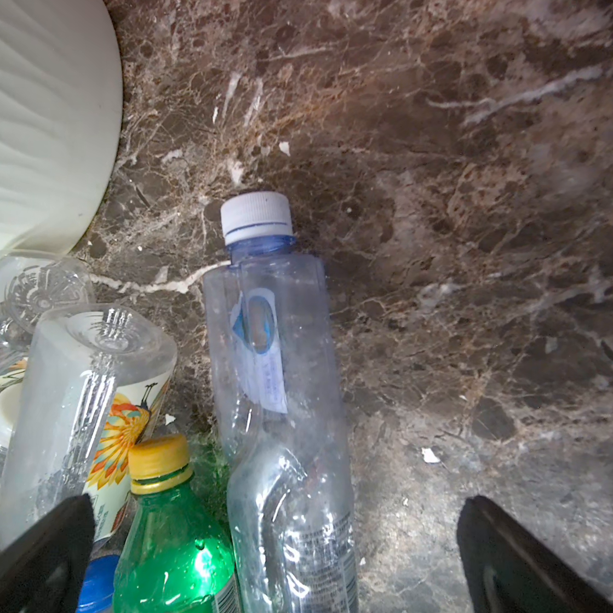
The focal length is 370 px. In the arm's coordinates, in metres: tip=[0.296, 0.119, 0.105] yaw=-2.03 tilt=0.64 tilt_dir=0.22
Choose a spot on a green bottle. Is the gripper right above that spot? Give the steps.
Green bottle: at (173, 580)
Going straight down, the gripper lands at: (348, 430)
Error right in the picture ≈ -0.074 m
Error up in the picture ≈ -0.067 m
Picture right, in the arm's axes = (cos(yaw), sin(yaw)) = (cos(-2.03), sin(-2.03)) = (-0.443, -0.896)
Picture up, in the arm's axes = (-sin(yaw), cos(yaw)) = (0.896, -0.443)
Move = error right × picture right + error up × picture up = -0.074 × (-0.443, -0.896) + (-0.067) × (0.896, -0.443) = (-0.027, 0.096) m
Target = tip + move = (0.296, 0.119) + (-0.027, 0.096) = (0.269, 0.215) m
Length of the move = √((-0.027)² + 0.096²) = 0.100 m
Lined up (within 0.02 m)? 0.100 ≥ 0.02, so no
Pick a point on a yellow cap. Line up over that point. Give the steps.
Yellow cap: at (159, 457)
Going straight down, the gripper lands at: (348, 430)
Error right in the picture ≈ -0.088 m
Error up in the picture ≈ -0.018 m
Picture right, in the arm's axes = (cos(yaw), sin(yaw)) = (cos(-2.03), sin(-2.03)) = (-0.443, -0.896)
Picture up, in the arm's axes = (-sin(yaw), cos(yaw)) = (0.896, -0.443)
Move = error right × picture right + error up × picture up = -0.088 × (-0.443, -0.896) + (-0.018) × (0.896, -0.443) = (0.023, 0.087) m
Target = tip + move = (0.296, 0.119) + (0.023, 0.087) = (0.319, 0.206) m
Length of the move = √(0.023² + 0.087²) = 0.090 m
Lined up before the move (within 0.02 m)? 0.090 ≥ 0.02, so no
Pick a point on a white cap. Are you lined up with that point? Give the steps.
White cap: at (253, 215)
Going straight down, the gripper lands at: (348, 430)
Error right in the picture ≈ -0.034 m
Error up in the picture ≈ 0.086 m
Picture right, in the arm's axes = (cos(yaw), sin(yaw)) = (cos(-2.03), sin(-2.03)) = (-0.443, -0.896)
Picture up, in the arm's axes = (-sin(yaw), cos(yaw)) = (0.896, -0.443)
Move = error right × picture right + error up × picture up = -0.034 × (-0.443, -0.896) + 0.086 × (0.896, -0.443) = (0.092, -0.008) m
Target = tip + move = (0.296, 0.119) + (0.092, -0.008) = (0.388, 0.111) m
Length of the move = √(0.092² + (-0.008)²) = 0.092 m
Lined up (within 0.02 m)? 0.092 ≥ 0.02, so no
